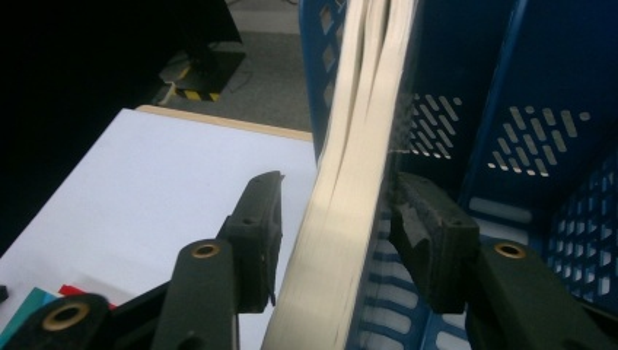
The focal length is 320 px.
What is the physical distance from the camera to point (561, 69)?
197mm

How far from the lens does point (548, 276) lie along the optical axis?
0.198 feet

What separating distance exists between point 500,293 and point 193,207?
1.391 feet

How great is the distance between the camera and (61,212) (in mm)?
496

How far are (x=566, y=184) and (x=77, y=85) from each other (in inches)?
60.40

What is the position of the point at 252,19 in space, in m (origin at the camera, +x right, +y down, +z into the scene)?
(-0.327, -0.913, 1.854)

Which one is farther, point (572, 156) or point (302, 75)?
point (302, 75)

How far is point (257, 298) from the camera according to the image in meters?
0.075

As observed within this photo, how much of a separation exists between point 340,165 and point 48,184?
1426 mm

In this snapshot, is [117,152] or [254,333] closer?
[254,333]

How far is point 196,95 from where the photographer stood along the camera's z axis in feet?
5.394

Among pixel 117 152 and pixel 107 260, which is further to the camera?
pixel 117 152

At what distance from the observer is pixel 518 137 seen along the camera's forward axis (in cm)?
25.8

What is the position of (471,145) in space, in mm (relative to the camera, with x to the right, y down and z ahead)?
(147, -27, 284)

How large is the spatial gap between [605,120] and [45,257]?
25.55 inches

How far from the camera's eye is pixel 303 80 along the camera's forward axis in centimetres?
149.5

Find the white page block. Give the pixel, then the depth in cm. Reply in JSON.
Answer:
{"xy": [343, 212], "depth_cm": 8.4}

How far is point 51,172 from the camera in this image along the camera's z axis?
45.49 inches
